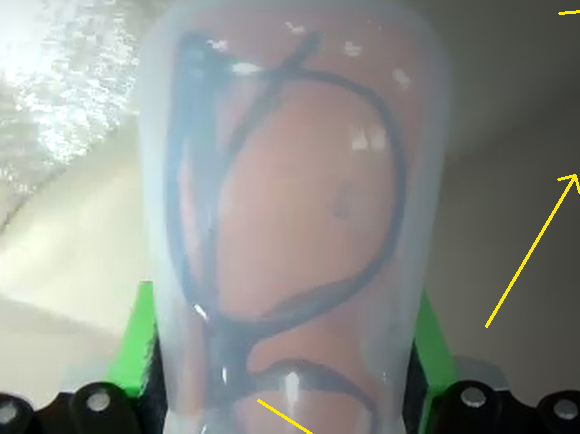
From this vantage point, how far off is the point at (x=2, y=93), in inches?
11.7 inches
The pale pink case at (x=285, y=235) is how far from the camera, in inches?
4.5 inches
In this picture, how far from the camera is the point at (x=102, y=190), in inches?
9.5 inches
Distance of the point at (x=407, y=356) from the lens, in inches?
4.8 inches
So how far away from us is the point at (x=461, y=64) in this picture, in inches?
9.9 inches
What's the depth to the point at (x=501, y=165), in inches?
13.8 inches
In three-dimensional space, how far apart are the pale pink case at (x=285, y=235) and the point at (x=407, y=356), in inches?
1.5 inches
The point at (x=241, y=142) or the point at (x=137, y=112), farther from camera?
the point at (x=137, y=112)
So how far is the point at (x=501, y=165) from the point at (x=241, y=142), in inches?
11.0 inches
